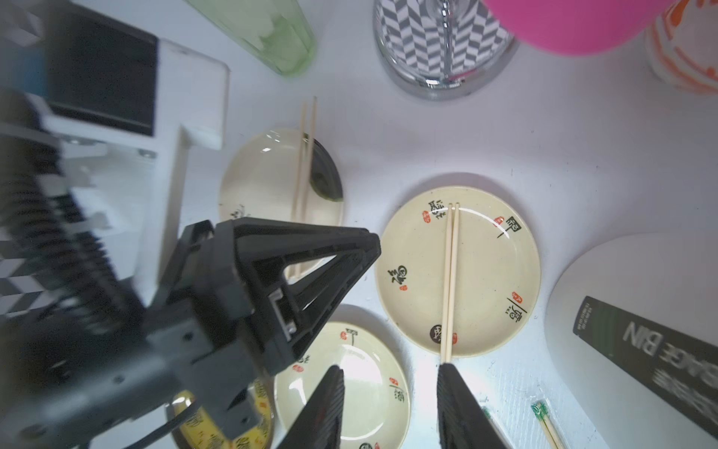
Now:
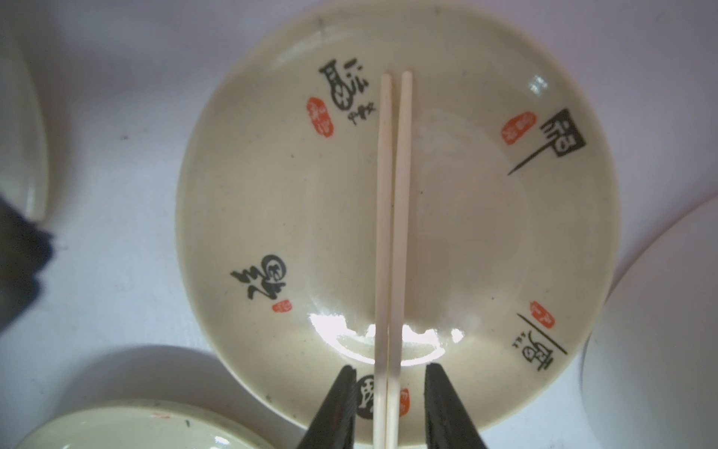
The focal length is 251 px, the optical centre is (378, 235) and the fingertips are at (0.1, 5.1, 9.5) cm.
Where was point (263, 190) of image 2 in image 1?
[403, 240]
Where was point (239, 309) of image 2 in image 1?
[388, 286]
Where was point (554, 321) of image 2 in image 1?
[522, 300]
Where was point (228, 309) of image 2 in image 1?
[385, 285]
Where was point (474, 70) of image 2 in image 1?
[480, 203]
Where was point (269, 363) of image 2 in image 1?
[397, 311]
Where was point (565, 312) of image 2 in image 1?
[526, 296]
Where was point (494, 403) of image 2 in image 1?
[496, 338]
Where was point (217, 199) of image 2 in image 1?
[387, 242]
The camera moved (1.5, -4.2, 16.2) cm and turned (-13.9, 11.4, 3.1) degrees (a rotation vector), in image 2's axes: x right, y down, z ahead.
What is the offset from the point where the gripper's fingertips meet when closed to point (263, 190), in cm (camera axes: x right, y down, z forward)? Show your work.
Match in image 1: (403, 240)
Lens distortion: small
Without the rotation = (403, 240) rotated by (13.9, -11.4, -3.1) degrees = (351, 178)
Shift in x = 351 − 263 = 88 px
Pixels from centre = 351 − 378 = -27 px
Depth = (focal length × move right − pixels from centre × move ahead) ÷ shift = (251 × 1.5 − (-27) × 16.2) ÷ 88 = (376.5 − (-437.4)) ÷ 88 = 813.9 ÷ 88 = 9.2 cm
Right of the camera ≈ -4.3 cm
Down from the camera ≈ -1.5 cm
From the fingertips = (right, down, depth) − fingertips = (-4.3, -1.5, 9.2) − (0.1, 5.1, 9.5) = (-4.4, -6.6, -0.3) cm
Between the fingers? no
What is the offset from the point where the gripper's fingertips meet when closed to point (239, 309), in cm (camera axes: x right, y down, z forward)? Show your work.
Match in image 1: (388, 286)
Lens distortion: small
Without the rotation = (388, 286) rotated by (13.9, -11.4, -3.1) degrees = (339, 225)
Shift in x = 339 − 239 = 100 px
Pixels from centre = 339 − 378 = -39 px
Depth = (focal length × move right − pixels from centre × move ahead) ÷ shift = (251 × 1.5 − (-39) × 16.2) ÷ 100 = (376.5 − (-631.8)) ÷ 100 = 1008.3 ÷ 100 = 10.1 cm
Right of the camera ≈ -5.7 cm
Down from the camera ≈ 2.8 cm
From the fingertips = (right, down, depth) − fingertips = (-5.7, 2.8, 10.1) − (0.1, 5.1, 9.5) = (-5.8, -2.3, 0.6) cm
Between the fingers? no
